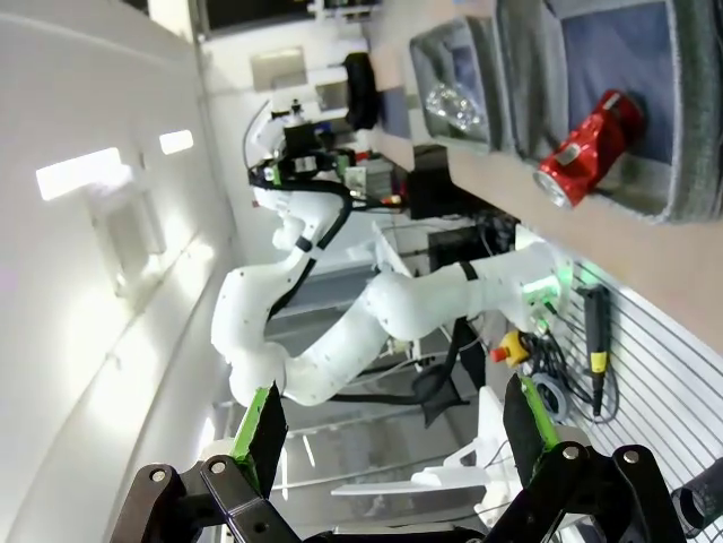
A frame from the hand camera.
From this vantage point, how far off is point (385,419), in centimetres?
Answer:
381.2
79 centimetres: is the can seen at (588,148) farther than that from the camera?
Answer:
no
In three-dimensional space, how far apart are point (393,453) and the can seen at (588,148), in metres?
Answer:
3.589
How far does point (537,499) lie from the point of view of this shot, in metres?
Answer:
0.078
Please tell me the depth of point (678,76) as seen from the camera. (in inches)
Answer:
7.6
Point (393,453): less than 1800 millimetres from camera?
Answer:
no
